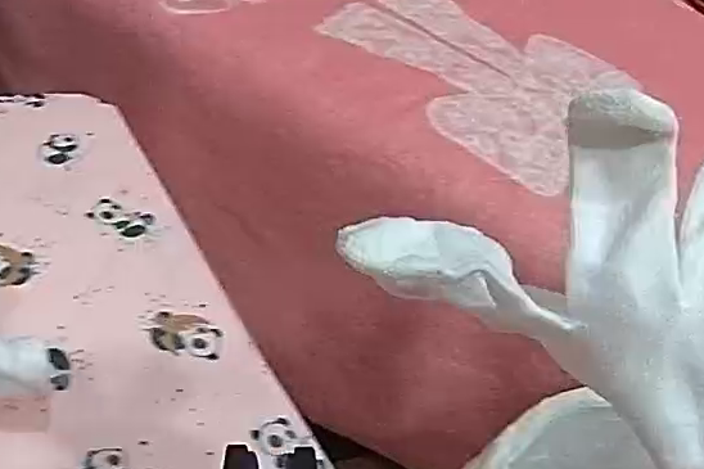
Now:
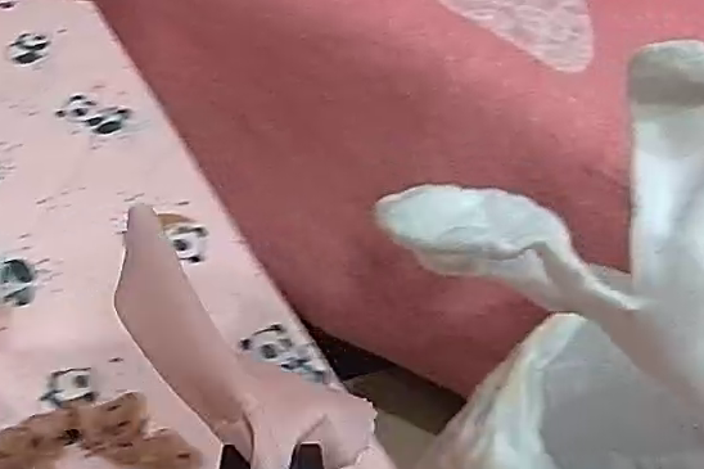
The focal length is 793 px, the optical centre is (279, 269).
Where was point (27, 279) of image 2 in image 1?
[64, 367]
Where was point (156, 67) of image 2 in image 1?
[174, 175]
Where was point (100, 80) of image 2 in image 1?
[125, 185]
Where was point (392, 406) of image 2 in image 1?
out of view
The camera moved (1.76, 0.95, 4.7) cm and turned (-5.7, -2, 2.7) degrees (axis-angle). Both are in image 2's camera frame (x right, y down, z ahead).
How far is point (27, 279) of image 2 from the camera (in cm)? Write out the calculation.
In image 1: (64, 367)
Lens distortion: too large to triangulate
Estimated depth ≈ 30.5 cm
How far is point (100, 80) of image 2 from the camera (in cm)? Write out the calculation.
In image 1: (125, 185)
Lens distortion: too large to triangulate
Estimated depth ≈ 40.0 cm
